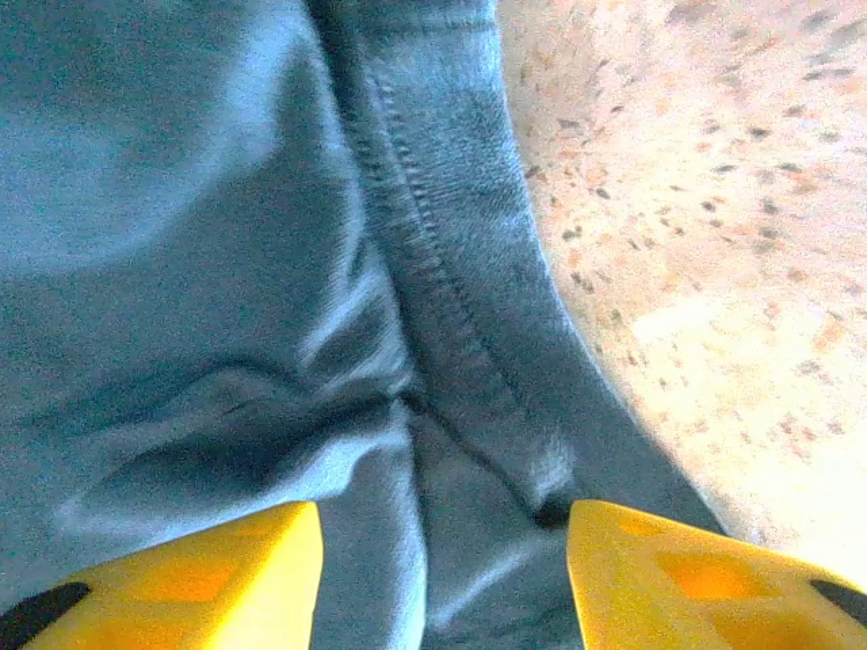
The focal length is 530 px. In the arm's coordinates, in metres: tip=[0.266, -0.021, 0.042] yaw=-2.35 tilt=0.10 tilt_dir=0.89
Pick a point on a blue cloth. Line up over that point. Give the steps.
Blue cloth: pixel (278, 294)
Going straight down, the gripper lands at: (454, 436)
Error right in the picture ≈ -0.034 m
Error up in the picture ≈ 0.033 m
Picture right, in the arm's axes = (cos(yaw), sin(yaw)) = (cos(-2.35), sin(-2.35)) = (-0.703, -0.711)
Picture up, in the arm's axes = (-sin(yaw), cos(yaw)) = (0.711, -0.703)
Move = error right × picture right + error up × picture up = -0.034 × (-0.703, -0.711) + 0.033 × (0.711, -0.703) = (0.047, 0.001) m
New position = tip + move = (0.266, -0.021) + (0.047, 0.001) = (0.313, -0.020) m
Distance to move = √(0.047² + 0.001²) = 0.047 m
Lined up before moving (within 0.02 m)? 0.047 ≥ 0.02, so no
